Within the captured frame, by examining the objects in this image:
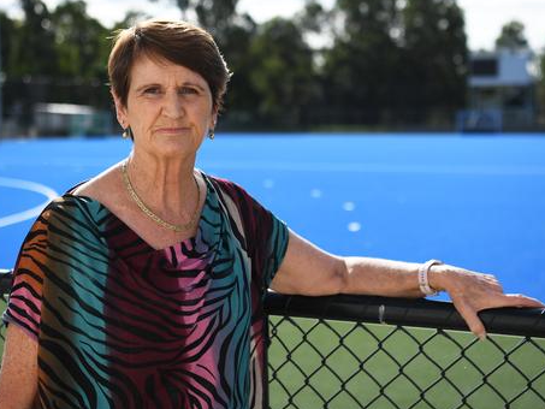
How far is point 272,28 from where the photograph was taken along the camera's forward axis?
3125 inches

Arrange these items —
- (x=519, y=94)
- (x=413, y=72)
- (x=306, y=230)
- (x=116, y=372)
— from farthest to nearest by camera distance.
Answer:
1. (x=413, y=72)
2. (x=519, y=94)
3. (x=306, y=230)
4. (x=116, y=372)

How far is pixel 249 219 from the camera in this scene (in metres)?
2.43

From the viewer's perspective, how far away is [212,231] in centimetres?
227

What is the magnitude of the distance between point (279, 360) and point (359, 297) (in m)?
2.79

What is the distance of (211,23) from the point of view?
77.8 meters

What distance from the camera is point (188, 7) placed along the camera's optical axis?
78.4 m

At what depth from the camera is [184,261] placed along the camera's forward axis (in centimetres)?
217

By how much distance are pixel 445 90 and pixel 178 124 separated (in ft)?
254

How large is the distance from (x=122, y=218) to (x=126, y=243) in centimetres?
8

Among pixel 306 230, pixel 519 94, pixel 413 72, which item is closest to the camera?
pixel 306 230

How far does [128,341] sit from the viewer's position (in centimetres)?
213

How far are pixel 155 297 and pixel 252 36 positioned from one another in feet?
261

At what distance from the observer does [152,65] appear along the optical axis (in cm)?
219

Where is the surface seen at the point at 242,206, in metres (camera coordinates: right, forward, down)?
(-0.09, 2.44, 0.01)

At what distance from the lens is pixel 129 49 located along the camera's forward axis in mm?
2198

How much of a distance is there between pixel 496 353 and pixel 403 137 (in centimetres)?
4735

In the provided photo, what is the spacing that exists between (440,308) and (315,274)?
0.40 metres

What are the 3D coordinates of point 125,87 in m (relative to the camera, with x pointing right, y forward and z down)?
(-0.40, 2.27, -0.32)

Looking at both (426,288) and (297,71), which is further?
(297,71)

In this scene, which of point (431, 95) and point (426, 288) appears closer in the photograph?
point (426, 288)

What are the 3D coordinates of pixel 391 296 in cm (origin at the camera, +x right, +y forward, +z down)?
(35, 244, 27)

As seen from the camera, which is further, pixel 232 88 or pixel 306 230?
pixel 232 88
